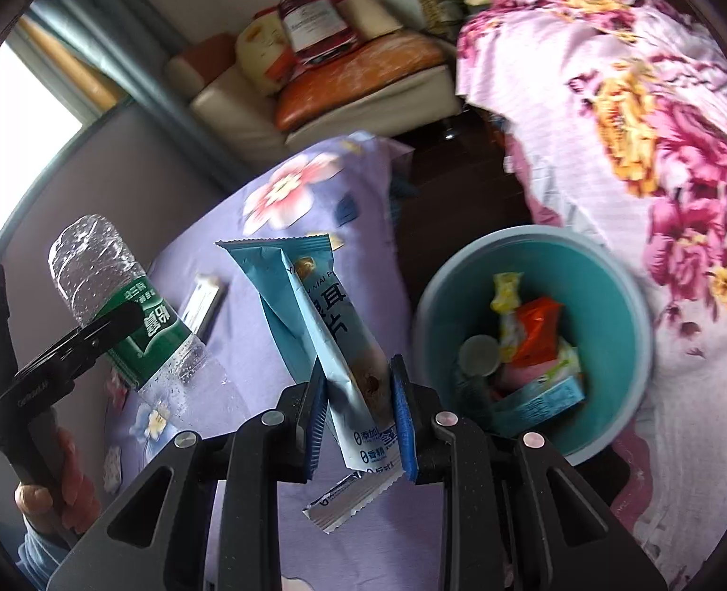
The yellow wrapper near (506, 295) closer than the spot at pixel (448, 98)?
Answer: Yes
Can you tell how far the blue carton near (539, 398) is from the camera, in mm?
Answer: 275 mm
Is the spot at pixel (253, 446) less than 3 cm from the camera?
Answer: No
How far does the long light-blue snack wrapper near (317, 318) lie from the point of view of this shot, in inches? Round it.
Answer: 4 in
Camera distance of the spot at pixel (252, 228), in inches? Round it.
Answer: 14 in
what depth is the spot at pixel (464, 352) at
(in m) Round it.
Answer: 0.37 m
